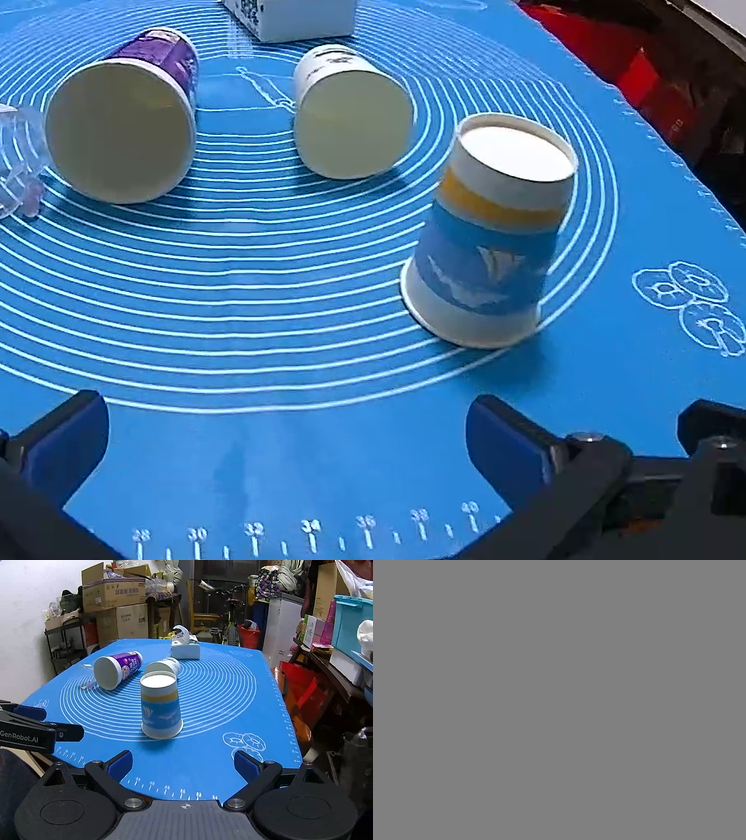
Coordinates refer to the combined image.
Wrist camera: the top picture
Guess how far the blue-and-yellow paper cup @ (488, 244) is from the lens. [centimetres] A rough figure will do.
~23 cm.
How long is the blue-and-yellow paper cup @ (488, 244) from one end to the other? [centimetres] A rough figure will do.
~10 cm.
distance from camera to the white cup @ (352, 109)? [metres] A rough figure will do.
~0.32 m.
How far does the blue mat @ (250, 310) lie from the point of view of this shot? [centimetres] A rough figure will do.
~26 cm.
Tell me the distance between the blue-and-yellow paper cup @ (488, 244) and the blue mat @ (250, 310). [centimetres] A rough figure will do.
~10 cm.
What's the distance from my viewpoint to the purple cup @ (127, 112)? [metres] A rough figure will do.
~0.29 m.
